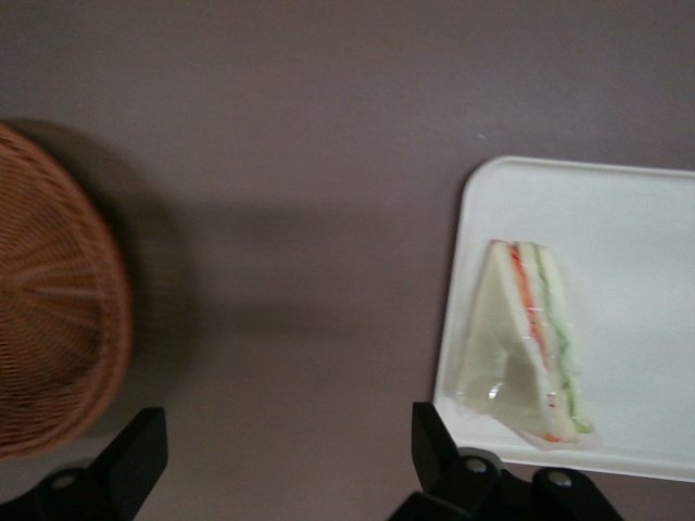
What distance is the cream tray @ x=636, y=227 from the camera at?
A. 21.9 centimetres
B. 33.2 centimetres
B
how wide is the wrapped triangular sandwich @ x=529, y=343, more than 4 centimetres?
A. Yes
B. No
A
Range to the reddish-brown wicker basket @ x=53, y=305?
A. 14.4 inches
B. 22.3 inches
A
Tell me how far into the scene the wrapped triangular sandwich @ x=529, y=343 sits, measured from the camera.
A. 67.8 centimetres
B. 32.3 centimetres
B
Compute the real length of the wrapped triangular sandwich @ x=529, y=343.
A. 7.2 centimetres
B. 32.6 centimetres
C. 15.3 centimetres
C
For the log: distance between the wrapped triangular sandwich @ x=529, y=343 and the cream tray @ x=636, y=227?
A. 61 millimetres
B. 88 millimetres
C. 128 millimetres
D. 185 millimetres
C
